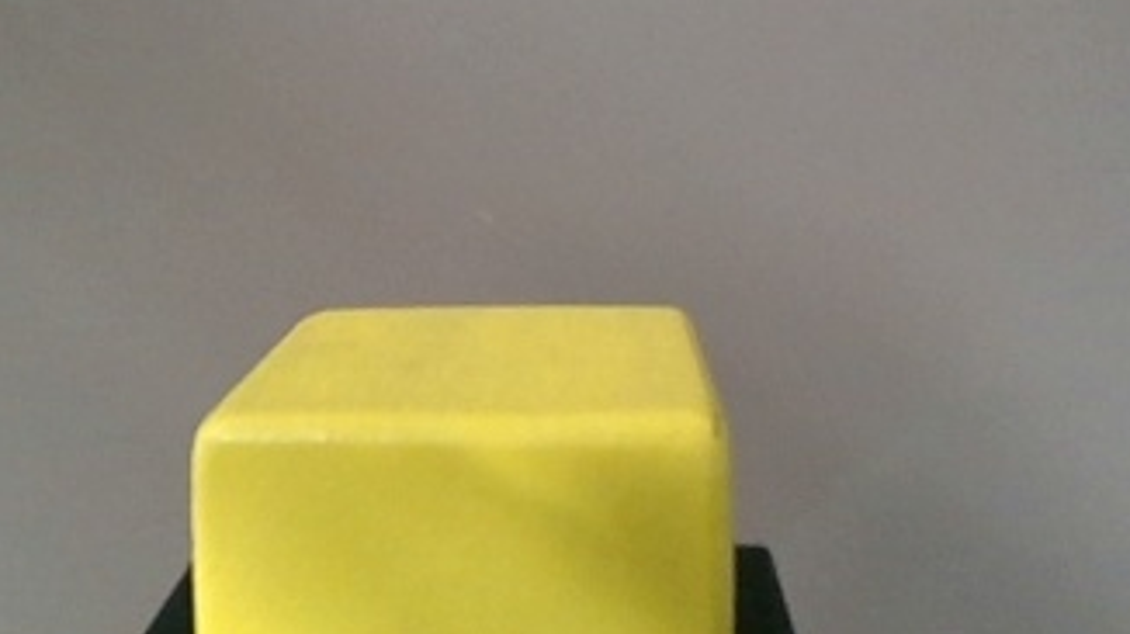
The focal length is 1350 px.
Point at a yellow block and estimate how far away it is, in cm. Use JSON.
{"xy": [462, 507], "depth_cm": 12.4}
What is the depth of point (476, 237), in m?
0.534
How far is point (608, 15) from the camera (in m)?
0.517
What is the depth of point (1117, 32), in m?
0.498
